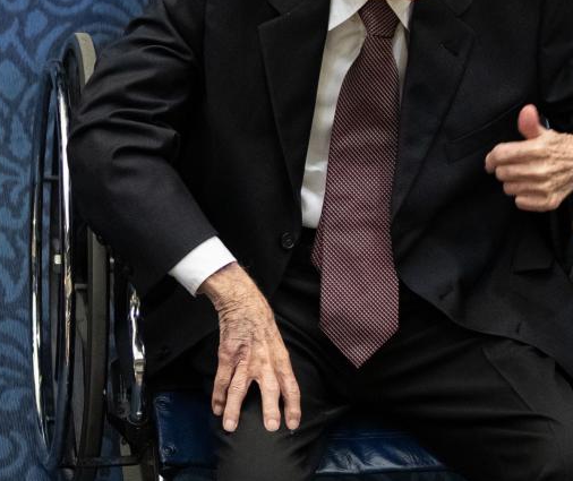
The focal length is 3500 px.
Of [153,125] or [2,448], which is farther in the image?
[2,448]

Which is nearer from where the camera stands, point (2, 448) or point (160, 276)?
point (160, 276)

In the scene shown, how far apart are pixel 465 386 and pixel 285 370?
0.39 m

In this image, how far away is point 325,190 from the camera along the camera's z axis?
5195mm

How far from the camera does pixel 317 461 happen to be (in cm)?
516

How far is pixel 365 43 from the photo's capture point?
514cm

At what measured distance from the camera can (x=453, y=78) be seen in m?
5.10

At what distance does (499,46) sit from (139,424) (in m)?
0.77

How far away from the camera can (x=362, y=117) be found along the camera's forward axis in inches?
203

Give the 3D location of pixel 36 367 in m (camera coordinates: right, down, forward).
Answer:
(-0.44, 0.22, 6.13)

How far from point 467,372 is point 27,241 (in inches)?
69.1

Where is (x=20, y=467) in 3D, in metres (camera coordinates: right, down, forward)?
(-0.48, 0.41, 6.30)

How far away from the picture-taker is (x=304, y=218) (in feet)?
17.2

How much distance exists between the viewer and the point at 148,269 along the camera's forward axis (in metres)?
4.97

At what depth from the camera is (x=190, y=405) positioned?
5.30 m

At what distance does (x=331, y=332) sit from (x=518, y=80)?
1.53 feet

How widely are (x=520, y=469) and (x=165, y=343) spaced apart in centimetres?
57

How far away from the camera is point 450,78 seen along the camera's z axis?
16.7 feet

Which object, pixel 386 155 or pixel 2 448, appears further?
pixel 2 448

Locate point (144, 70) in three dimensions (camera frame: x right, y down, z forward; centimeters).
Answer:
(-21, -25, 505)

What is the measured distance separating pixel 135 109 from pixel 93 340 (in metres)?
0.39
